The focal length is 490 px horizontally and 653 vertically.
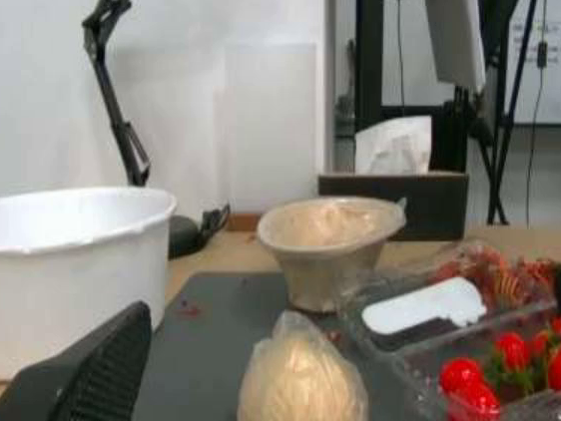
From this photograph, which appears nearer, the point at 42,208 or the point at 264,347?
the point at 264,347

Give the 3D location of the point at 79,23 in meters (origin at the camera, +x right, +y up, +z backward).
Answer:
(-0.346, 0.241, -0.877)

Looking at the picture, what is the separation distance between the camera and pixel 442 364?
371 mm

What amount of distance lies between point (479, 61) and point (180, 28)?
0.793 metres

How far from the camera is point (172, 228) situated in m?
0.732

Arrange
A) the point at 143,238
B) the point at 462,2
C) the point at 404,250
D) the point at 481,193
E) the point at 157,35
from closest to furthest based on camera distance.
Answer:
the point at 143,238 < the point at 404,250 < the point at 157,35 < the point at 462,2 < the point at 481,193

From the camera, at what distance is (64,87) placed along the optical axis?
895 millimetres

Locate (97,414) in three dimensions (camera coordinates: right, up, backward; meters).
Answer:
(-0.035, -0.029, -0.093)

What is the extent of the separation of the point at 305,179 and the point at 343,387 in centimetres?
54.2

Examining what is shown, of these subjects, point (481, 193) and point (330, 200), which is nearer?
point (330, 200)

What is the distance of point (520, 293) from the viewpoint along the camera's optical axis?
462mm

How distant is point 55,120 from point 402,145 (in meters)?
0.614

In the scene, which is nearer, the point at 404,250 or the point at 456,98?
the point at 404,250

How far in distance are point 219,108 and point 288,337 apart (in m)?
0.603

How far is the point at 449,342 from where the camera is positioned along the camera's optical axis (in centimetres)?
37.5

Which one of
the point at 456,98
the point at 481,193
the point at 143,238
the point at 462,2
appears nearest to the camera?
the point at 143,238

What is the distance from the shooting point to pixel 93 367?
0.304 feet

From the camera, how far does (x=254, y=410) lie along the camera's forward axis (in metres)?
0.285

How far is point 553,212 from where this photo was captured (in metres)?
2.704

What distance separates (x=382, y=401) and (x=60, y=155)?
0.754m

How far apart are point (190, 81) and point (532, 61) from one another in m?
2.127

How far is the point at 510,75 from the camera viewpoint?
2441 millimetres

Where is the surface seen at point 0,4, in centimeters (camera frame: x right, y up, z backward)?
(-48.6, 26.7, -89.0)
